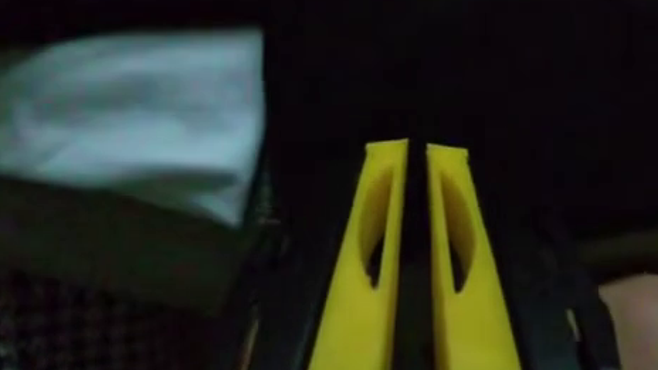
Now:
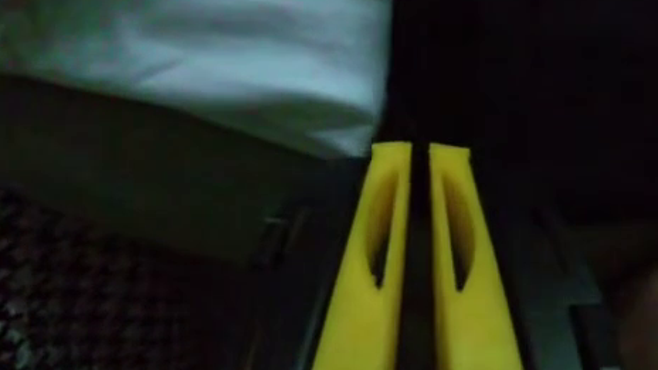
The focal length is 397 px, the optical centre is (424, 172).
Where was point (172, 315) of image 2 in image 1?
[153, 329]
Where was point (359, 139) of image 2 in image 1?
[231, 200]
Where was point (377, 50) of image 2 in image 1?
[249, 102]
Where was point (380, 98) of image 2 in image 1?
[252, 155]
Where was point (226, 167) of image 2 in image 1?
[132, 230]
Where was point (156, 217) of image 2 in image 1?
[92, 272]
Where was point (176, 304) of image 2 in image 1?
[156, 318]
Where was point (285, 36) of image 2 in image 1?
[153, 103]
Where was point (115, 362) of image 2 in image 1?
out of view
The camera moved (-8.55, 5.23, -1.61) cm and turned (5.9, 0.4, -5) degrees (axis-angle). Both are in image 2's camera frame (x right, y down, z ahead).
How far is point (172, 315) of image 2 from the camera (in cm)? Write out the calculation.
Match in image 1: (153, 329)
Lens distortion: too large to triangulate
Depth by eye ≈ 54.5 cm
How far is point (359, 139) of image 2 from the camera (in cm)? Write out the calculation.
Match in image 1: (231, 200)
Lens distortion: too large to triangulate
Depth by eye ≈ 24.7 cm
